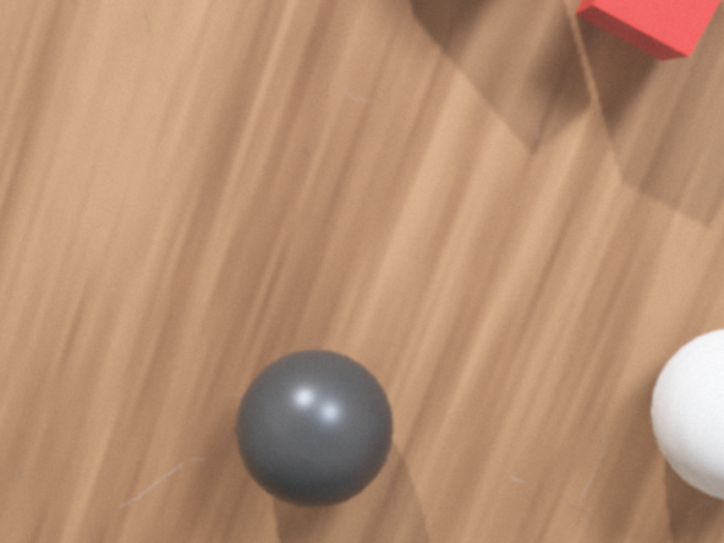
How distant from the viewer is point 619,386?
0.269 m

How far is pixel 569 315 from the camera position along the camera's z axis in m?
0.267

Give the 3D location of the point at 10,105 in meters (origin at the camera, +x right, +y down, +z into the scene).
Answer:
(-0.091, -0.043, 0.265)

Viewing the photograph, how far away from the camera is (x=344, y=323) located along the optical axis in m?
0.270

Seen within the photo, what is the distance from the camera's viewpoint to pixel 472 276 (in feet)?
0.874

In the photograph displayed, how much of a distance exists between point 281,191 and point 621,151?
8.9cm

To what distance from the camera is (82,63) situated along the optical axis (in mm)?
262

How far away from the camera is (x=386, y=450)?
24.7cm

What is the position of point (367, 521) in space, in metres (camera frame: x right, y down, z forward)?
(0.002, 0.070, 0.279)

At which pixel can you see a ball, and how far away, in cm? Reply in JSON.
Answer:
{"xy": [313, 428], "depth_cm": 23.5}

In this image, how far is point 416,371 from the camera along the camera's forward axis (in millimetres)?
271

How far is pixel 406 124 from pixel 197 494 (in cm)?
11.7

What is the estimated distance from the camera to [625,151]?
0.259 m
